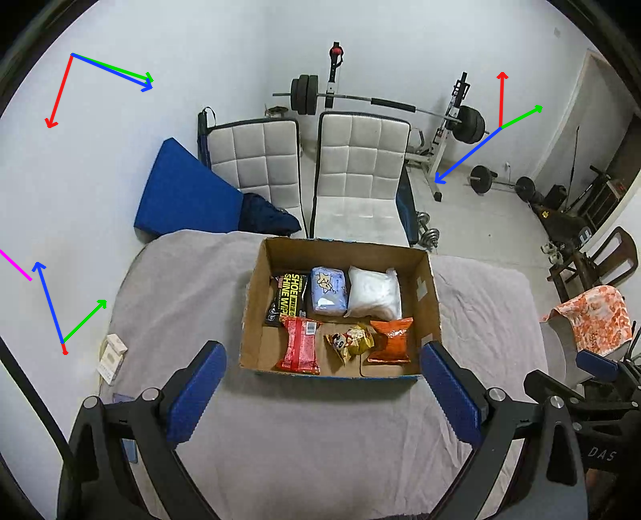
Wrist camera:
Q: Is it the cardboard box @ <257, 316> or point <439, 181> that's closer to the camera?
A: cardboard box @ <257, 316>
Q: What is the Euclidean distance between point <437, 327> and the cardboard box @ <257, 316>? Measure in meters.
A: 0.341
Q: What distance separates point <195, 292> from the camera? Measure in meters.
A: 0.519
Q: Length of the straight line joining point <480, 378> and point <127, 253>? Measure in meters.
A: 0.956
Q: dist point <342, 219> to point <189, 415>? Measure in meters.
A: 1.093
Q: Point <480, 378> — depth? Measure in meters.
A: 0.456
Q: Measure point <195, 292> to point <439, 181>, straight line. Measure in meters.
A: 2.327
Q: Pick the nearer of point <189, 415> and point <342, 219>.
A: point <189, 415>
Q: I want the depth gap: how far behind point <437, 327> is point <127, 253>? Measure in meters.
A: 0.110
